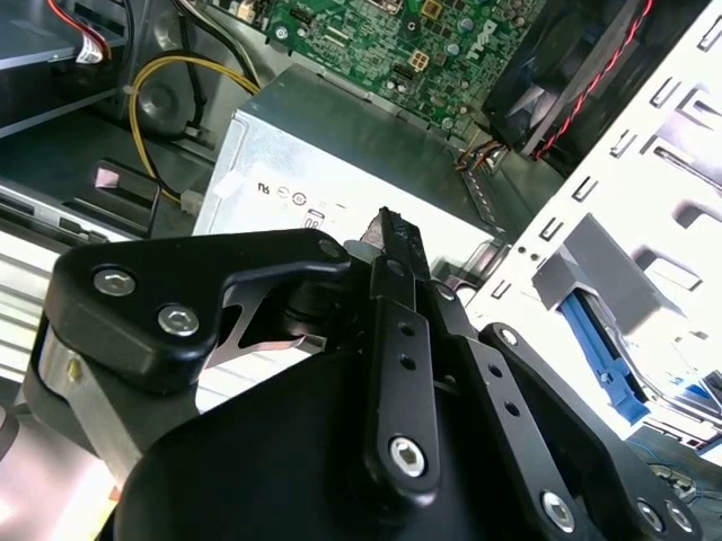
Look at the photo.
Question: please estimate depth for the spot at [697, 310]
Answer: Somewhere near 42.5 cm.

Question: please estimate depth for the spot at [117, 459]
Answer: Somewhere near 6.5 cm.

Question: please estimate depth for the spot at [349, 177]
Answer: Somewhere near 20.4 cm.

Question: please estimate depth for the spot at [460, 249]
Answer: Somewhere near 22.0 cm.

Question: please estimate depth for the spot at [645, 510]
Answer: Somewhere near 7.5 cm.

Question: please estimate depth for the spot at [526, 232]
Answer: Somewhere near 20.1 cm.

